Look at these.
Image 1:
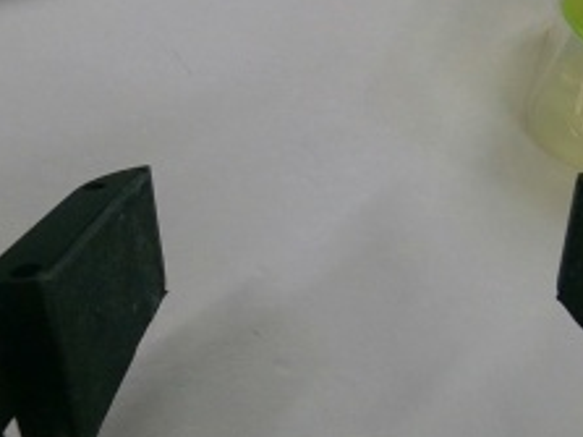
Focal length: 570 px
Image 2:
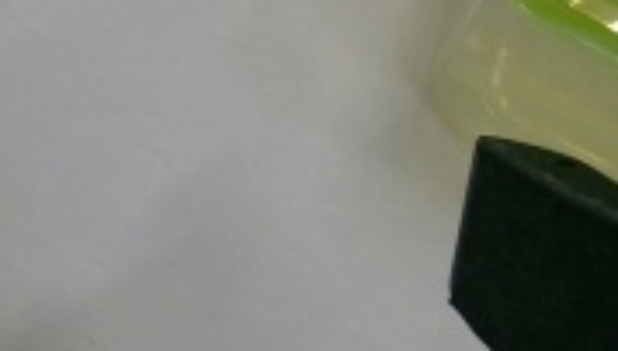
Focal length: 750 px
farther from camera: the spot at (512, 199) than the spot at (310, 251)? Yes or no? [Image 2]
no
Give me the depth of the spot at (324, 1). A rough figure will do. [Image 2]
23 centimetres
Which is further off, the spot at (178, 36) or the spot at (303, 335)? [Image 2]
the spot at (178, 36)
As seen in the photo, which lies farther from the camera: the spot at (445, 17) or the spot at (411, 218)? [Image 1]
the spot at (445, 17)
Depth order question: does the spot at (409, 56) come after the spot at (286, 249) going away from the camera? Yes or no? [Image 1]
yes
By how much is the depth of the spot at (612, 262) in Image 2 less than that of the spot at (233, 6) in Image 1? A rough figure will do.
11 centimetres
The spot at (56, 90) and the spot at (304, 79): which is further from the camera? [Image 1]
the spot at (304, 79)
